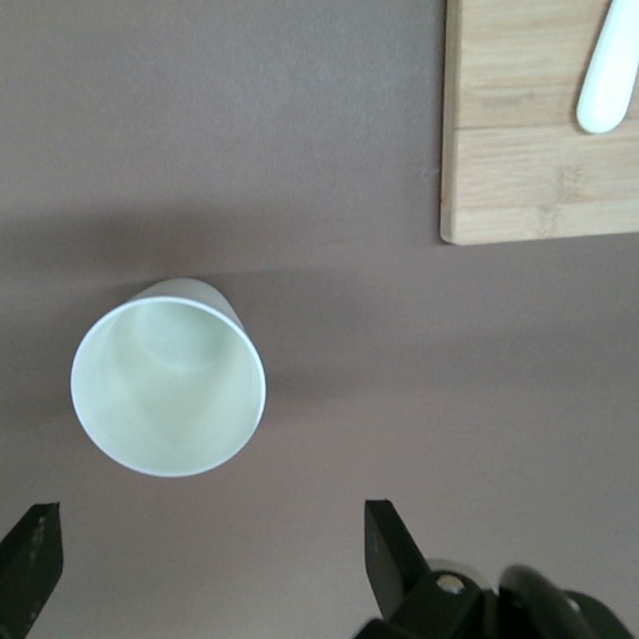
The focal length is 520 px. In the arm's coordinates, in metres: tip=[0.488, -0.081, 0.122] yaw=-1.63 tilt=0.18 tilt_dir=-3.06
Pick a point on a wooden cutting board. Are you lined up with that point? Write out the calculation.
Wooden cutting board: pixel (526, 176)
Where the gripper would land: (217, 385)
Gap right in the picture ~ 0.154 m
Gap up in the picture ~ 0.098 m
Picture right, in the arm's axes = (cos(yaw), sin(yaw)) = (cos(-1.63), sin(-1.63)) = (-0.059, -0.998)
Picture up, in the arm's axes = (-sin(yaw), cos(yaw)) = (0.998, -0.059)
Move = gap right * picture right + gap up * picture up = 0.154 * (-0.059, -0.998) + 0.098 * (0.998, -0.059) = (0.089, -0.159) m
New position = tip + move = (0.488, -0.081) + (0.089, -0.159) = (0.577, -0.240) m
Distance to move = sqrt(0.089**2 + (-0.159)**2) = 0.182 m
Lined up (within 0.02 m)? 0.182 >= 0.02, so no
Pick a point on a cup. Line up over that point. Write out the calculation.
Cup: pixel (168, 372)
Where the gripper would land: (217, 385)
Gap right in the picture ~ -0.026 m
Gap up in the picture ~ 0.000 m
Picture right, in the arm's axes = (cos(yaw), sin(yaw)) = (cos(-1.63), sin(-1.63)) = (-0.059, -0.998)
Picture up, in the arm's axes = (-sin(yaw), cos(yaw)) = (0.998, -0.059)
Move = gap right * picture right + gap up * picture up = -0.026 * (-0.059, -0.998) + 0.000 * (0.998, -0.059) = (0.002, 0.026) m
New position = tip + move = (0.488, -0.081) + (0.002, 0.026) = (0.490, -0.055) m
Distance to move = sqrt(0.002**2 + 0.026**2) = 0.026 m
Lined up already (within 0.02 m)? 0.026 >= 0.02, so no
